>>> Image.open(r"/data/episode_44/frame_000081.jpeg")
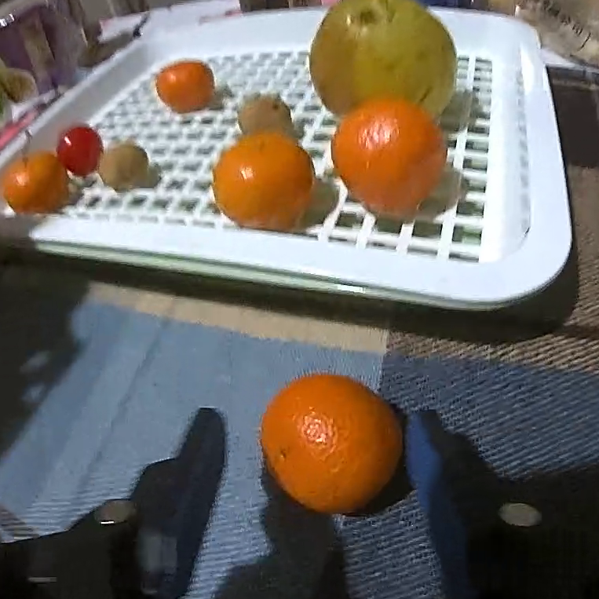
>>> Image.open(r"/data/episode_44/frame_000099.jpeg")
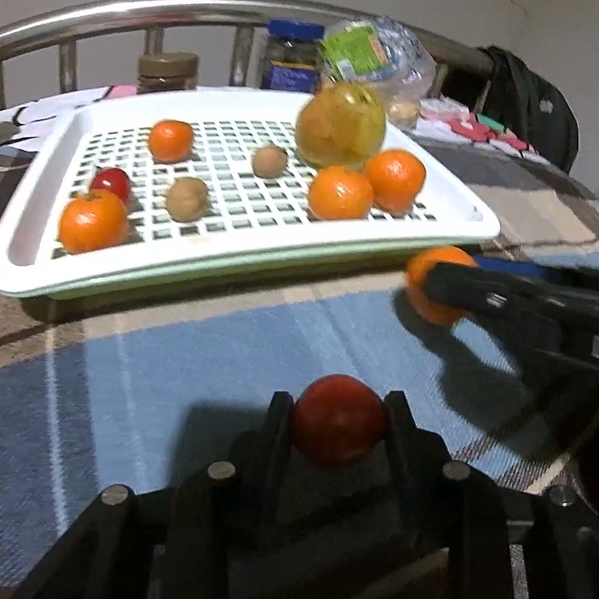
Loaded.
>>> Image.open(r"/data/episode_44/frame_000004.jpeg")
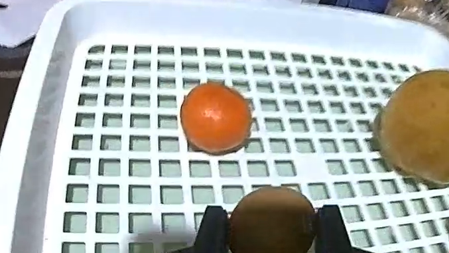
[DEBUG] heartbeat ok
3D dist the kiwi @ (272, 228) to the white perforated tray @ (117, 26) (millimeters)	205
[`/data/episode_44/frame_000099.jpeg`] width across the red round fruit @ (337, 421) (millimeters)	29
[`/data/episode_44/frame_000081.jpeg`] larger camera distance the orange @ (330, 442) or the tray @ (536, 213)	tray
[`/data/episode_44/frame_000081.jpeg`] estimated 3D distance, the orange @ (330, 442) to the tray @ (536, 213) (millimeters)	100
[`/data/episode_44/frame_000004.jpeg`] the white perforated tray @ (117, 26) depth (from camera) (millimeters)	260
